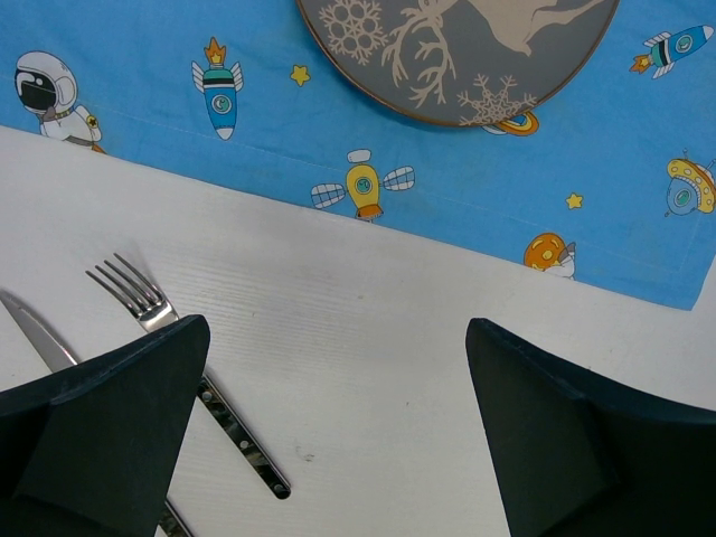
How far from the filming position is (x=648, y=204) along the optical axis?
0.33m

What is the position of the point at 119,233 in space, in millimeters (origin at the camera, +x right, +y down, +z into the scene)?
(-149, -27, 276)

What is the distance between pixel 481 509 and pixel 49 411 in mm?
373

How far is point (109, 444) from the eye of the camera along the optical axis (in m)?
0.09

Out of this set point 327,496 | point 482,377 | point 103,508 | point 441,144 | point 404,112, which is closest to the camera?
point 103,508

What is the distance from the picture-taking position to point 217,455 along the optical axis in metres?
0.32

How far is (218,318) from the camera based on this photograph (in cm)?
29.7

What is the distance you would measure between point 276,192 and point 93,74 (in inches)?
4.95

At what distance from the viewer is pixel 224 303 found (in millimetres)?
296

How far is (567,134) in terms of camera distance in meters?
0.30

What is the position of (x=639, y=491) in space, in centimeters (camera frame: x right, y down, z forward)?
(4.1, 3.1, 6.2)

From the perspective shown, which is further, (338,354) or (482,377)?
(338,354)

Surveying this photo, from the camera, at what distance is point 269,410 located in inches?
12.46

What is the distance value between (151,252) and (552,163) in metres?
0.28

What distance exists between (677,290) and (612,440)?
1.167 ft

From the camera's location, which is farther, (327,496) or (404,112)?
(327,496)

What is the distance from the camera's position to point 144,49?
0.839 feet

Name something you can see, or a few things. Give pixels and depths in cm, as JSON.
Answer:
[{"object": "blue mat", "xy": [145, 134], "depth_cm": 26.6}, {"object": "fork", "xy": [140, 297], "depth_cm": 28.6}, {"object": "plate", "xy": [448, 45], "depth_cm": 27.3}]
